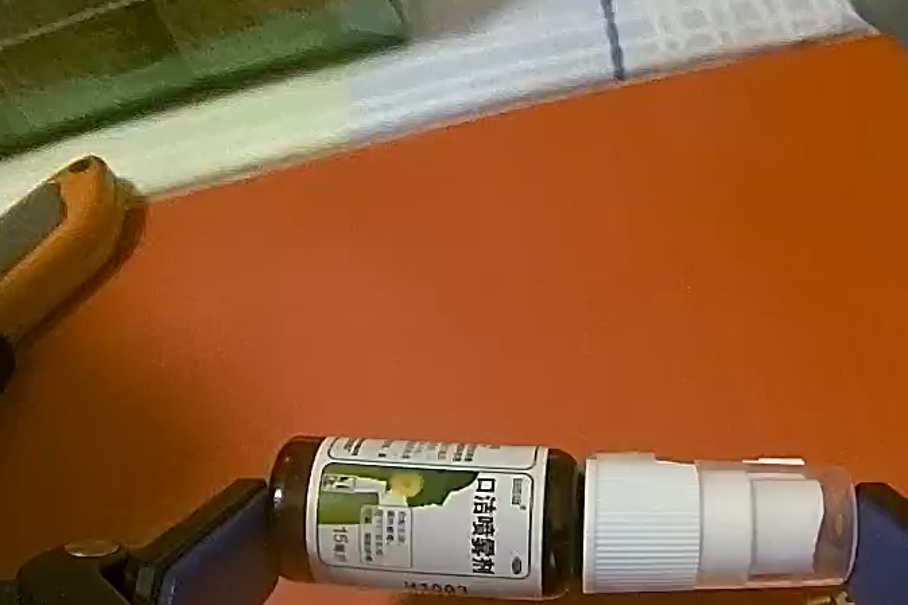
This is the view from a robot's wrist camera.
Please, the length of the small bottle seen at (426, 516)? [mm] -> 78 millimetres
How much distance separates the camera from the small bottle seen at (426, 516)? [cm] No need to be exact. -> 13 centimetres
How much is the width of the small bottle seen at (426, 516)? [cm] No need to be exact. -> 2 centimetres
